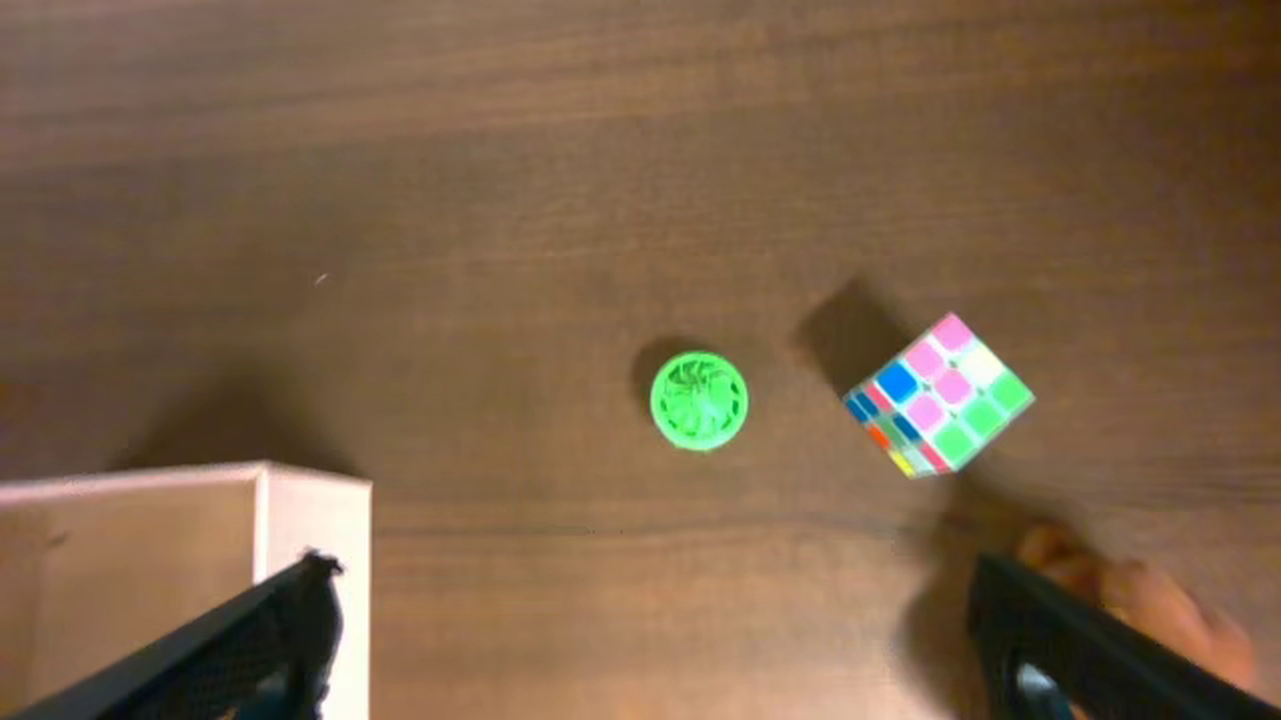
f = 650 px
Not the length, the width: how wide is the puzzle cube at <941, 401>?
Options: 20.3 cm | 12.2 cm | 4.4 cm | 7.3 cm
7.3 cm
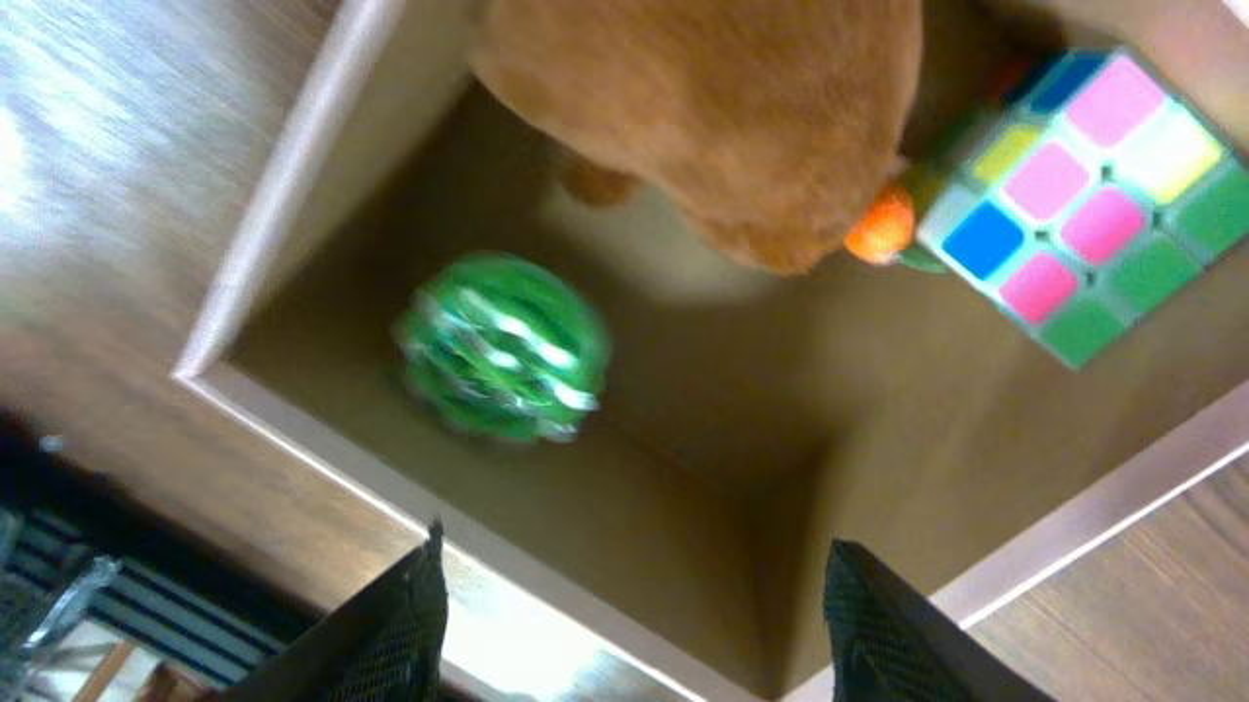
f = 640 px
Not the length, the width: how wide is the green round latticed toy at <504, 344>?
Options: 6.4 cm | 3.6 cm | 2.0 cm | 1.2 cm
6.4 cm
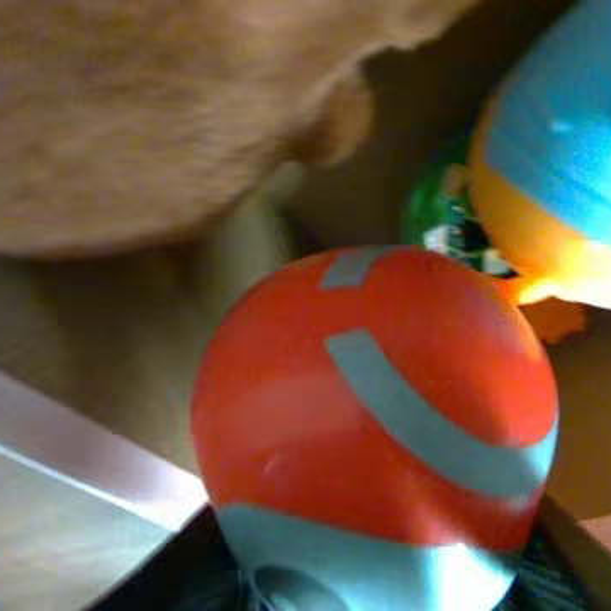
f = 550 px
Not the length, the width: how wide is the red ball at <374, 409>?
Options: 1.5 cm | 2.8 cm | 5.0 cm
5.0 cm
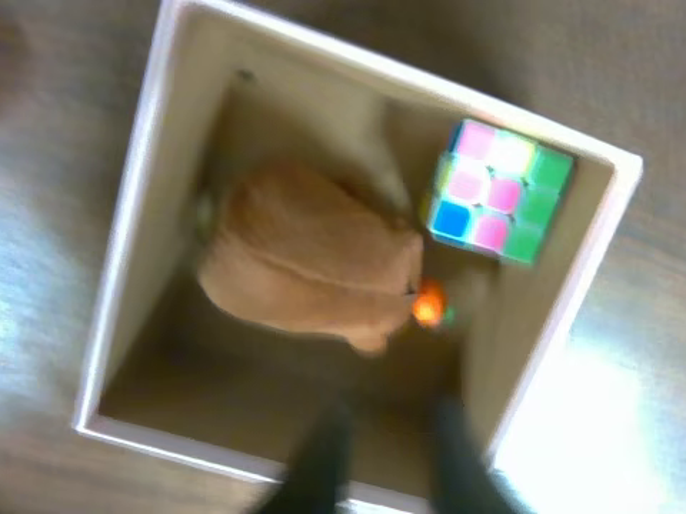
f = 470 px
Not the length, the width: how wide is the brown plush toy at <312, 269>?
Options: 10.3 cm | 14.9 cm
10.3 cm
